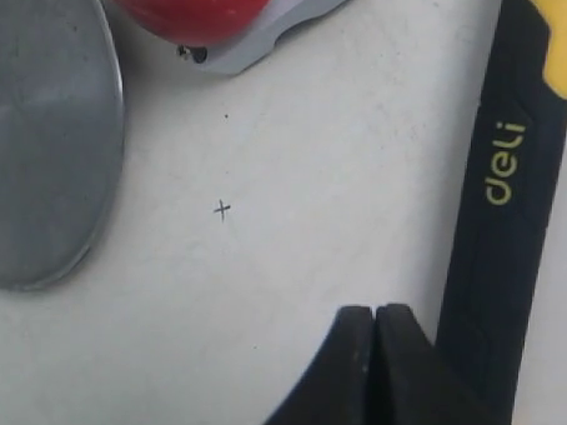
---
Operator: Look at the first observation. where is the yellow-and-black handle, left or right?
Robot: right
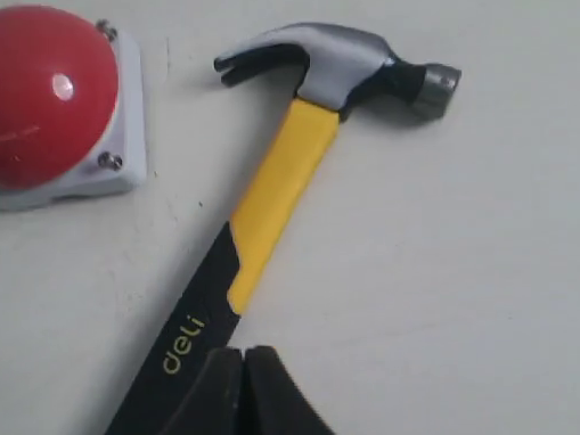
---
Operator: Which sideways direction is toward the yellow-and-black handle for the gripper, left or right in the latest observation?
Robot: left
